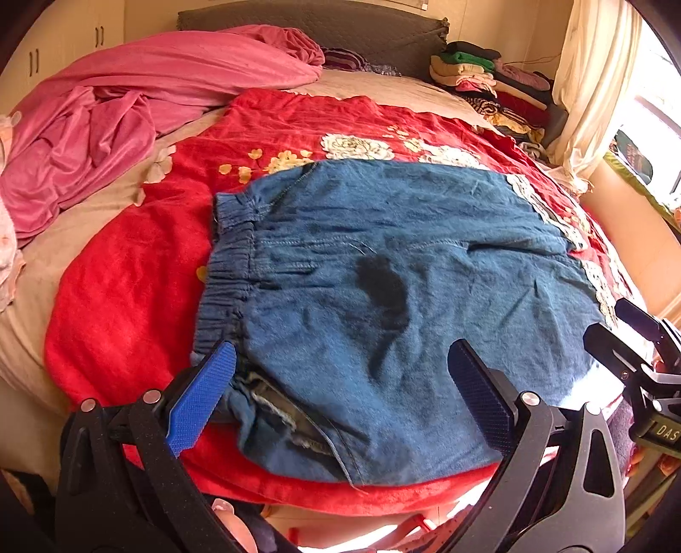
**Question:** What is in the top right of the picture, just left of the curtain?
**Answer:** It is a stack of folded clothes or fabrics in various colours.

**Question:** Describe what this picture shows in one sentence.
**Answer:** Black gripper jaws with blue pads are held over a blue denim garment lying on a red floral cloth on a bed, with pink fabric and a pile of folded clothes behind it.

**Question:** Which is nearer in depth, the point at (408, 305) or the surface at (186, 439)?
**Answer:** It's the surface at (186, 439).

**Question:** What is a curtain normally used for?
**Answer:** Covering a window to block light

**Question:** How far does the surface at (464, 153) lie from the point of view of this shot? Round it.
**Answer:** 44 cm or so.

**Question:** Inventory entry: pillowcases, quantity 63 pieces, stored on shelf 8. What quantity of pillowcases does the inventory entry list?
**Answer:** The entry lists 63 pieces.

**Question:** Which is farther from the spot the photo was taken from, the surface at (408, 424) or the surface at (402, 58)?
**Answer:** That would be the surface at (402, 58).

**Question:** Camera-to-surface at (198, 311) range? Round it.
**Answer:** 16 cm or so.

